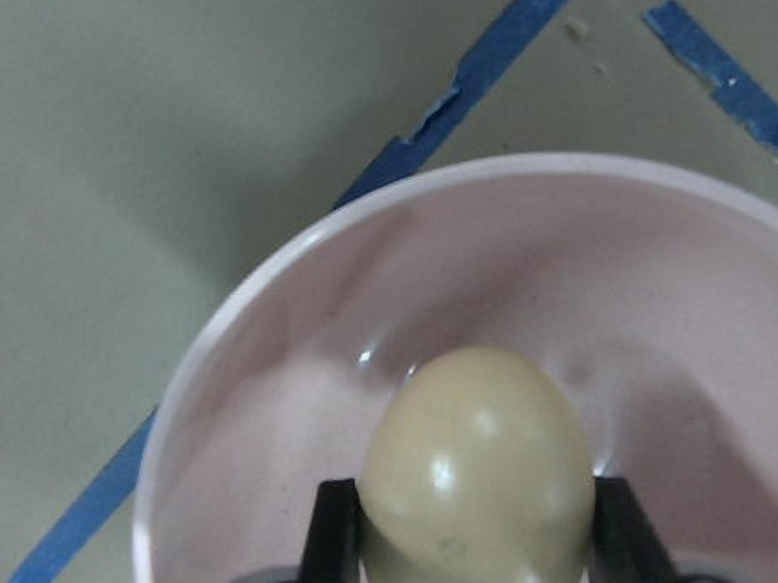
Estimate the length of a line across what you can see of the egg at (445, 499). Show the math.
Real span ≈ 4.3 cm
Endpoints: (360, 499), (593, 499)
Apparent span = 593 - 360 = 233 px
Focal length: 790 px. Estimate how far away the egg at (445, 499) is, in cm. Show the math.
Distance from the camera = focal length × real span / apparent span = 790 × 4.3 / 233 = 14.6 cm
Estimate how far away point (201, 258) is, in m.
0.21
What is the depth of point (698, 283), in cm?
19.1
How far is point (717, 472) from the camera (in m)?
0.20
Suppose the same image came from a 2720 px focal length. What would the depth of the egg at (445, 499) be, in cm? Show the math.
Distance from the camera = focal length × real span / apparent span = 2720 × 4.3 / 233 = 50.2 cm
